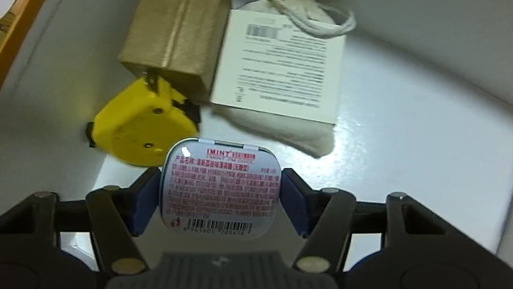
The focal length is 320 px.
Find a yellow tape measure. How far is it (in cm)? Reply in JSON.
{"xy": [138, 130], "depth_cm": 15.5}
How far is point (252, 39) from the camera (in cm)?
17.4
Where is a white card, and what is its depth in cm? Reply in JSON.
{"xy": [281, 68], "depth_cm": 16.9}
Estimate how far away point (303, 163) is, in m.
0.181
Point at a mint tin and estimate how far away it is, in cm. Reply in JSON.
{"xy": [220, 187], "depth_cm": 13.0}
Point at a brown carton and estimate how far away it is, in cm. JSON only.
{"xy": [176, 26], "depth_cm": 14.6}
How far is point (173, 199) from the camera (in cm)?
12.7
